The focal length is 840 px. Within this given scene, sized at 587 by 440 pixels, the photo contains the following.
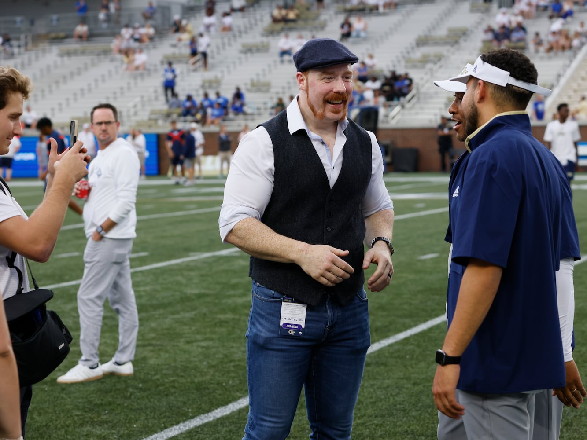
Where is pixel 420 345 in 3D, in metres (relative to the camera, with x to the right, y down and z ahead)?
(1.08, 1.06, 7.15)

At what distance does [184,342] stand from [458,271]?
475 cm

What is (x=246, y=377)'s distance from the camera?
6414 mm

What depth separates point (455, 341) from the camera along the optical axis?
2848 mm

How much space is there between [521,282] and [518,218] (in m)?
0.22

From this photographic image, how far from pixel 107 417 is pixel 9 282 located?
8.60ft

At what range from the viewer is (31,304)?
2909 millimetres

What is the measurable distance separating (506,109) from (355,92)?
31.8 metres

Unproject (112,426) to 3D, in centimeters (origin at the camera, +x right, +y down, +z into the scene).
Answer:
(-115, 131, 531)

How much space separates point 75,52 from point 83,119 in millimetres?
10961

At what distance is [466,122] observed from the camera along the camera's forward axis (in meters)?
3.20

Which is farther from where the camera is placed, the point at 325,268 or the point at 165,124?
the point at 165,124

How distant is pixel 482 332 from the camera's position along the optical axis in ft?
9.56

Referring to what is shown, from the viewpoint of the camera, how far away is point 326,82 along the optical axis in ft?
11.1

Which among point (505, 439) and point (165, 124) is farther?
point (165, 124)

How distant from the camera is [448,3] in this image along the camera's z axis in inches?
1695

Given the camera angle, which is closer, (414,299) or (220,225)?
(220,225)

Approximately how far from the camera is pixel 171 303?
358 inches

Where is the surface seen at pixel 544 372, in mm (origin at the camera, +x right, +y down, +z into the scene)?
(856, 520, 2881)

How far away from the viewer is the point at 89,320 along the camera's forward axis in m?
6.33

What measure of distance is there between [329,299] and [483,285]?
2.55 ft

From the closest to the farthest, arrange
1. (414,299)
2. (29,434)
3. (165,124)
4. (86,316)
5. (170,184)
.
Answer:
(29,434)
(86,316)
(414,299)
(170,184)
(165,124)

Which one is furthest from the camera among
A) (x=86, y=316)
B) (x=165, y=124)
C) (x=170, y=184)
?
(x=165, y=124)
